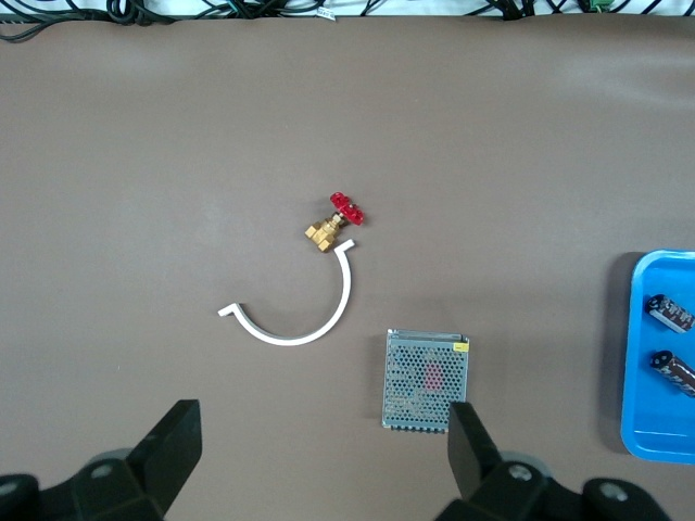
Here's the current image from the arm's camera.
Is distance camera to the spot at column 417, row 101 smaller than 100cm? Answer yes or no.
yes
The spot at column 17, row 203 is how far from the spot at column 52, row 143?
9.6cm
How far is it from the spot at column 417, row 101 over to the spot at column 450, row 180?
11.4cm
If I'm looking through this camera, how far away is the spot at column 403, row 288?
56.0cm
